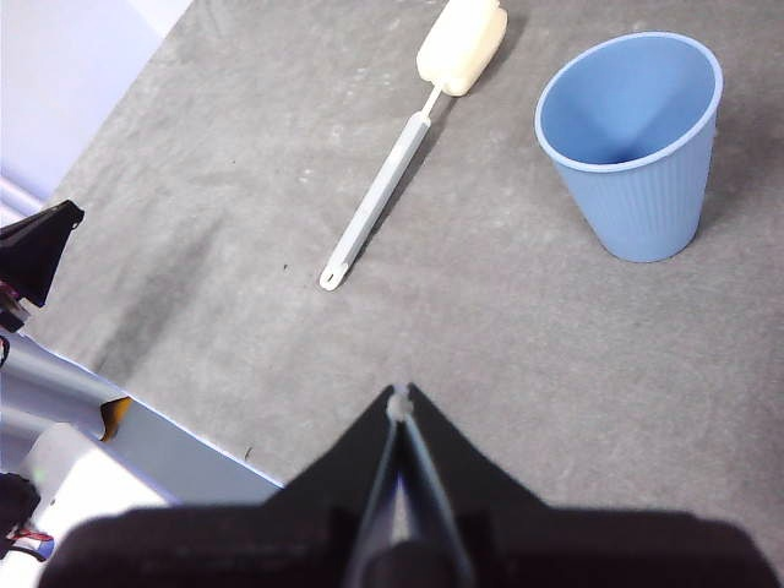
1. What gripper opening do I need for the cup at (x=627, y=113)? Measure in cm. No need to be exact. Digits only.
8
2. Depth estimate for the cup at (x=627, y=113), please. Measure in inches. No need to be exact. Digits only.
12
